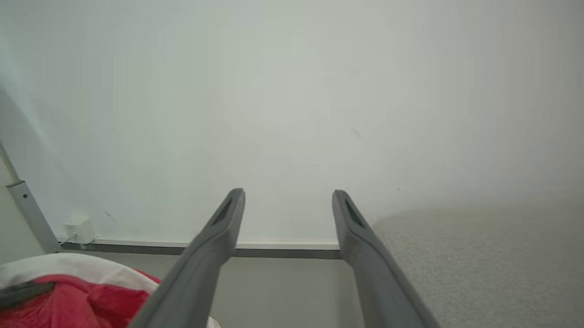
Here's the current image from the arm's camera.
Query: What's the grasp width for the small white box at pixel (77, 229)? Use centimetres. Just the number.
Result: 9.8
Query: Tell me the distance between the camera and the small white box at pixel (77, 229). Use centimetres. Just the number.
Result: 81.7
